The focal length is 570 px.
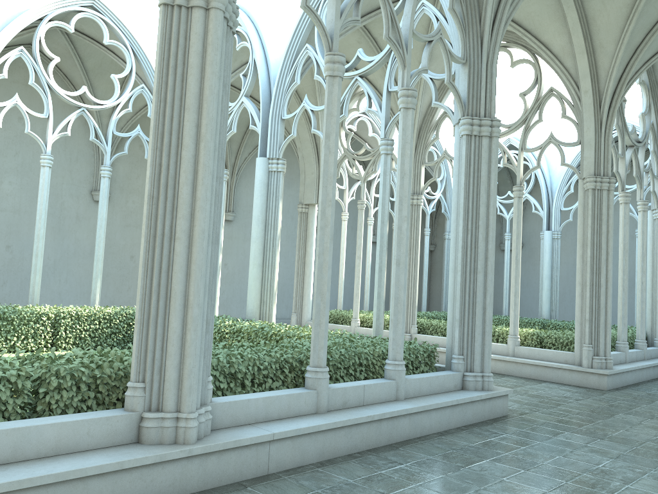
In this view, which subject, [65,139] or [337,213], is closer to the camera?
[65,139]

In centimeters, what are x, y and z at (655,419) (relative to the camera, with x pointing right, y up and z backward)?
(467, -246, -815)

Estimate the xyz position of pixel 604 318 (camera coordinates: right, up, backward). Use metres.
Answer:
(5.30, -1.38, -10.97)

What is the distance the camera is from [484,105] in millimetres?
7953

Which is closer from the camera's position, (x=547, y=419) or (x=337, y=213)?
(x=547, y=419)

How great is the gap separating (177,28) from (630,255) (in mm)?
22331

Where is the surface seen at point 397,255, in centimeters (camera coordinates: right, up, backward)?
(81, -10, -675)

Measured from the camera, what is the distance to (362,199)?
15.8 metres

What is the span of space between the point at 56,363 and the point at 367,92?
6.67 metres

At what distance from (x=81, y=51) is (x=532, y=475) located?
14955 mm

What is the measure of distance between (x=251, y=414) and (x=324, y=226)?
1976 millimetres

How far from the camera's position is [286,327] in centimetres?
905

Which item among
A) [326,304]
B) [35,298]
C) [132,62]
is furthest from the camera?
[132,62]

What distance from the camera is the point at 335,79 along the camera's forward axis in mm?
5970

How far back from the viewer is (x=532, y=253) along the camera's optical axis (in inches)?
999

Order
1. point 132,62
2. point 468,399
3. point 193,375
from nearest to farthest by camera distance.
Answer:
point 193,375 → point 468,399 → point 132,62

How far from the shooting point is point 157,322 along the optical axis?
14.6 ft

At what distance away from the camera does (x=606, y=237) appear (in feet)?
36.5

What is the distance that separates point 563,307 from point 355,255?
914 cm

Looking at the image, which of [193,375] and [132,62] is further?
[132,62]

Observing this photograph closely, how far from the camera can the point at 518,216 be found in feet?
40.9

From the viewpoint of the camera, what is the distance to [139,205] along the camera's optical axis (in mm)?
17880

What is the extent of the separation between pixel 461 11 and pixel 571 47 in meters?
4.51
